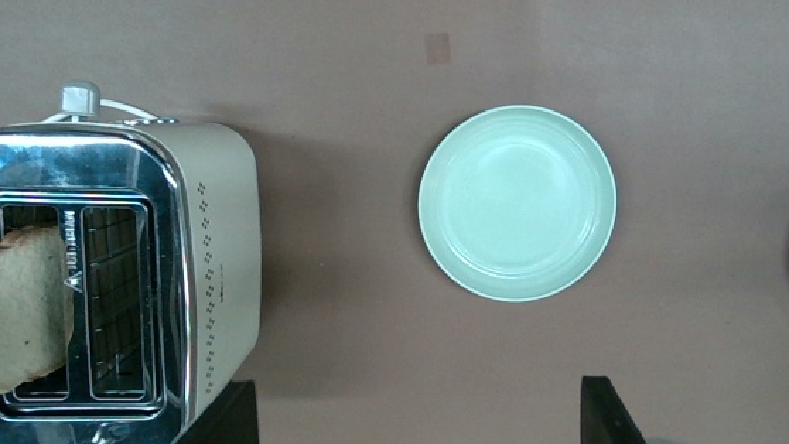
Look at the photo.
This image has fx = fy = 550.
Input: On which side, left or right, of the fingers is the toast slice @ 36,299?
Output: left
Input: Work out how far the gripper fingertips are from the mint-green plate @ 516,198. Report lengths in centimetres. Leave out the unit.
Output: 40.8
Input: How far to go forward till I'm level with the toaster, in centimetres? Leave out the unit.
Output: 20.8
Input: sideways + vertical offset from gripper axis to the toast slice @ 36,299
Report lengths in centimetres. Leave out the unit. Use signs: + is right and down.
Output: [-28.0, 3.5]
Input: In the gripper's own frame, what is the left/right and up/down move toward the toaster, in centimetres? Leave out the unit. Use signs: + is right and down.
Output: [-19.9, -3.6]
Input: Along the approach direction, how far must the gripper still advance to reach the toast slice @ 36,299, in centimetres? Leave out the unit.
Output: 20.6
